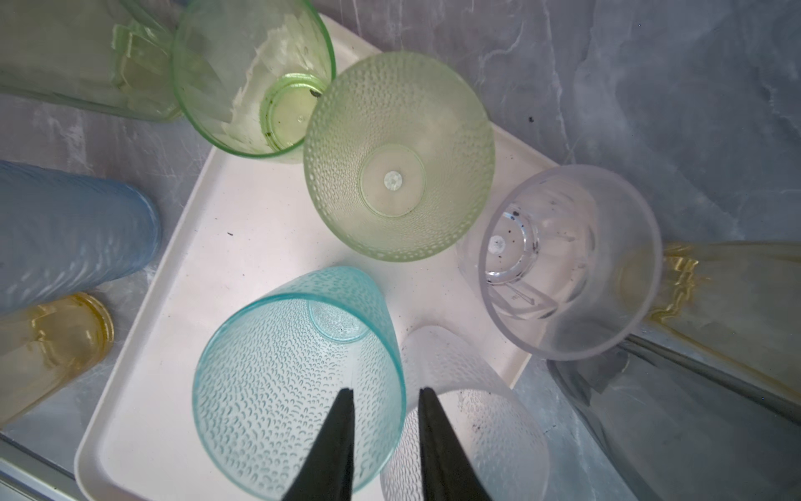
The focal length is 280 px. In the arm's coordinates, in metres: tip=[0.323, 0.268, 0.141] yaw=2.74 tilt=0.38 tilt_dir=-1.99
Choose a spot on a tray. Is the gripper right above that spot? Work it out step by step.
Tray: pixel (251, 237)
Where the gripper would land: (387, 297)
Gap right in the image ≈ -0.102 m
Gap up in the image ≈ 0.044 m
Image right, in the arm's axes = (cos(yaw), sin(yaw)) = (cos(2.74), sin(2.74)) = (-0.920, 0.391)
Image up, in the arm's axes = (-sin(yaw), cos(yaw)) = (-0.391, -0.920)
Move = gap right × image right + gap up × image up = -0.102 × (-0.920, 0.391) + 0.044 × (-0.391, -0.920) = (0.077, -0.080) m
Target = tip + move = (0.323, 0.268) + (0.077, -0.080) = (0.400, 0.188) m
Distance to move = √(0.077² + (-0.080)²) = 0.111 m
Lined up (within 0.02 m)? 0.111 ≥ 0.02, so no
